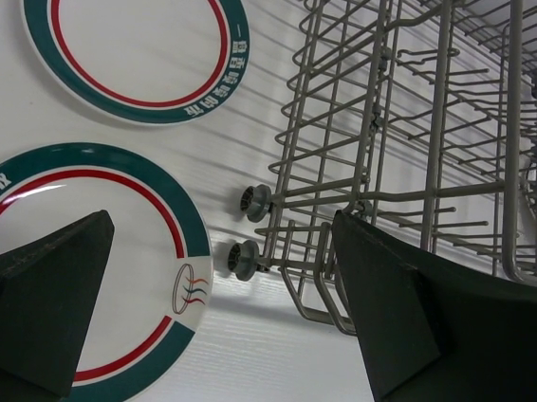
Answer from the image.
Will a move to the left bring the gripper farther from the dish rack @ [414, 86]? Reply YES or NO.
YES
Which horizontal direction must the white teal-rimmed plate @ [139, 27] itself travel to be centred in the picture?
right
